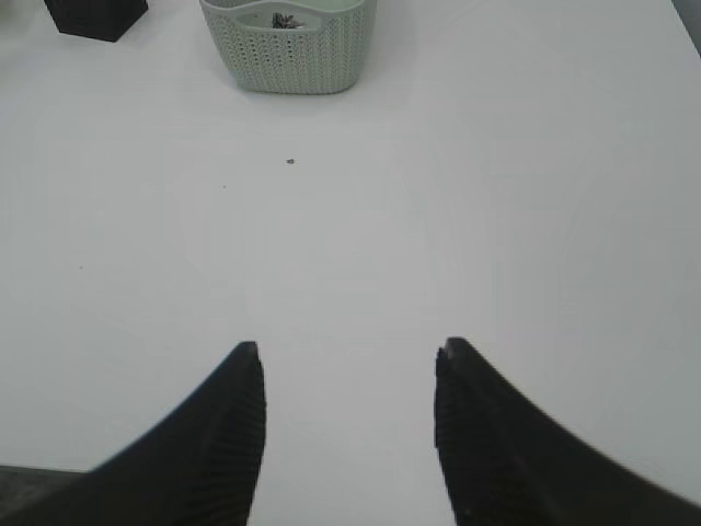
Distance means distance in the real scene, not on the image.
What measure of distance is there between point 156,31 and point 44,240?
0.277m

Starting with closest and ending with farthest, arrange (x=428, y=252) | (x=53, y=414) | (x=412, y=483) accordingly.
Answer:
1. (x=412, y=483)
2. (x=53, y=414)
3. (x=428, y=252)

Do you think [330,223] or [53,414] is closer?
[53,414]

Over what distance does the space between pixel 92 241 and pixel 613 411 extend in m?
0.382

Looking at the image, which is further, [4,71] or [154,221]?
[4,71]

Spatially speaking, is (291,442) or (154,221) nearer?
(291,442)

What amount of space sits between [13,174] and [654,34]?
0.623 meters

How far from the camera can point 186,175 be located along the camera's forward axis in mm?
453

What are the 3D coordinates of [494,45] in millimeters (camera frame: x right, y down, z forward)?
(144, -201, 551)

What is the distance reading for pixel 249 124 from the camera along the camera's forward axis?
490 millimetres

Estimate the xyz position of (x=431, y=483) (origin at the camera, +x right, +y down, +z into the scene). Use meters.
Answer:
(0.044, 0.137, 0.308)

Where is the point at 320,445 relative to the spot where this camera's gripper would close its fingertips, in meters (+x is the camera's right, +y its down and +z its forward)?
(-0.018, 0.095, 0.201)

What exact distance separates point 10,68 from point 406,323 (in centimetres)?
47.8

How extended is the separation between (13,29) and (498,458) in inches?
27.11

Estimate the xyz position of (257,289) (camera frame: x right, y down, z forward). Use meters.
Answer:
(-0.068, 0.034, 0.386)

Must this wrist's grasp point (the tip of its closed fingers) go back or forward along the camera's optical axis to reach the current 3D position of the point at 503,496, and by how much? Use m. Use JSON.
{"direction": "back", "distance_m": 0.045}

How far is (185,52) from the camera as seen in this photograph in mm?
554

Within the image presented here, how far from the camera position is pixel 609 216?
419mm

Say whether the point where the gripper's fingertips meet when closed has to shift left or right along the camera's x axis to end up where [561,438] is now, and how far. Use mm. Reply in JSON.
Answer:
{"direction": "right", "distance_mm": 32}

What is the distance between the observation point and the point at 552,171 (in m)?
0.448

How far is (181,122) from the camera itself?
49.3 cm

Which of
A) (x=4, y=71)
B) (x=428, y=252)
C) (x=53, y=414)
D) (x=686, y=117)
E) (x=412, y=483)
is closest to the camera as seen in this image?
(x=412, y=483)

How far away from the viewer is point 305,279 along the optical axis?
0.390 m

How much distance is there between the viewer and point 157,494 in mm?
64

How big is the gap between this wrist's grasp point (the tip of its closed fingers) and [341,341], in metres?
0.243

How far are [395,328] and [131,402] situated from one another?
6.89 inches

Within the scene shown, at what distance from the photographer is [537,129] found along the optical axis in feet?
1.568
